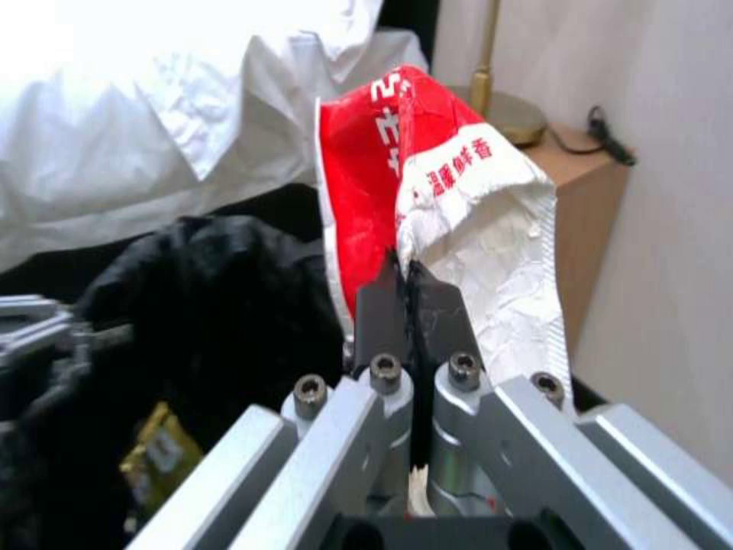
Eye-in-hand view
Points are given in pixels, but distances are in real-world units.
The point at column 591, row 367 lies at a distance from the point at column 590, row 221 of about 12 inches.
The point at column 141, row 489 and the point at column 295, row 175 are 17 inches apart.
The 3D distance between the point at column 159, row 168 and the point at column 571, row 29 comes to 28 inches.
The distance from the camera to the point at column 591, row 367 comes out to 31 inches.
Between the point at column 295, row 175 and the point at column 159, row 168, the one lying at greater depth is the point at column 295, row 175.
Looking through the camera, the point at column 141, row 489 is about 13 inches away.
